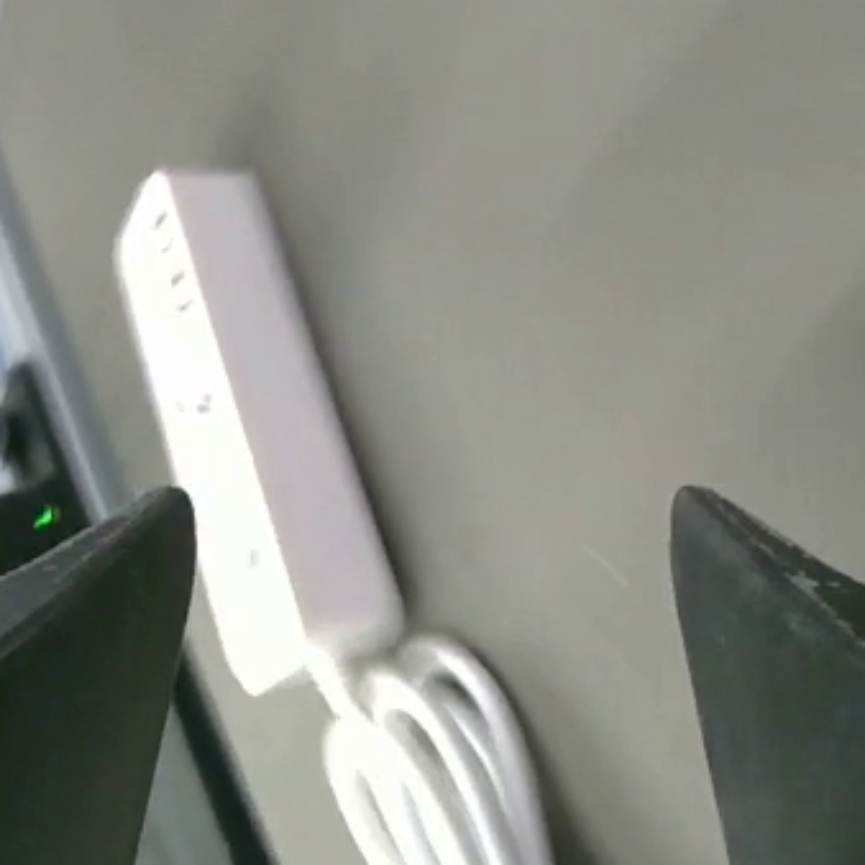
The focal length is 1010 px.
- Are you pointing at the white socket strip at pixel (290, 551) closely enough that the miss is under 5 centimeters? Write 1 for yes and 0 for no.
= 0
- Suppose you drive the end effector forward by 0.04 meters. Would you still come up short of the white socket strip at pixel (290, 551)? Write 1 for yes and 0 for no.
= 1
